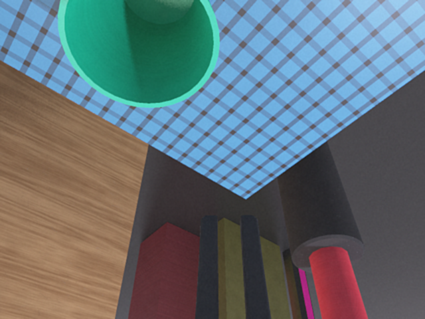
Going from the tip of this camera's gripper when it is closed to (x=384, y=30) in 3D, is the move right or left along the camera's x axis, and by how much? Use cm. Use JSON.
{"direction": "right", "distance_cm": 12.3}

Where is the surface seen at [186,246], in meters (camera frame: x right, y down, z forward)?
(-0.124, 0.410, 1.690)

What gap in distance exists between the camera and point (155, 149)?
1382 millimetres

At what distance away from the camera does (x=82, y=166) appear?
2.204 feet

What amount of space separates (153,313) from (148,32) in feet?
4.48

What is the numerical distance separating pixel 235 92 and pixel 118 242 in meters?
0.42

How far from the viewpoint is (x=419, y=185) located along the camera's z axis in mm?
1529

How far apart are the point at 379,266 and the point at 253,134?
1.98 m

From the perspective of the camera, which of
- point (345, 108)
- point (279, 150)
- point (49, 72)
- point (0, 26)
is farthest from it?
point (279, 150)

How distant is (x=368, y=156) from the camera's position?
141.0 cm

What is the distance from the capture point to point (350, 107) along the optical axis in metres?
0.32

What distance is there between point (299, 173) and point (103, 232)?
350mm

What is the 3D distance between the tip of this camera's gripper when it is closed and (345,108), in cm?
24.4

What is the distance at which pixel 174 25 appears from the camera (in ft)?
0.83

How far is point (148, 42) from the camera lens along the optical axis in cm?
24.3

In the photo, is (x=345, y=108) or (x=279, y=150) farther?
(x=279, y=150)

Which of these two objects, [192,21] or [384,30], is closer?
[192,21]

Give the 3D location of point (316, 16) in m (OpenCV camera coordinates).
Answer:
(0.075, -0.104, 0.259)

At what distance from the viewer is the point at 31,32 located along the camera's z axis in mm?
268

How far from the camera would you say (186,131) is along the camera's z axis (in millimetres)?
334

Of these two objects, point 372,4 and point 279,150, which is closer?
point 372,4

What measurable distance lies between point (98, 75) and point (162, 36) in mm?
67

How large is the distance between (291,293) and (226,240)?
1.444 ft

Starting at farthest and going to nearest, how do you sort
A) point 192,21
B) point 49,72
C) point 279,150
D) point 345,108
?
point 279,150 → point 345,108 → point 49,72 → point 192,21

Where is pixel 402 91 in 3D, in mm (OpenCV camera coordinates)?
(640, -229, 1202)

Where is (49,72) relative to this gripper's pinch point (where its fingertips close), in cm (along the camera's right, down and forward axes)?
(-13.7, -8.9, 18.3)
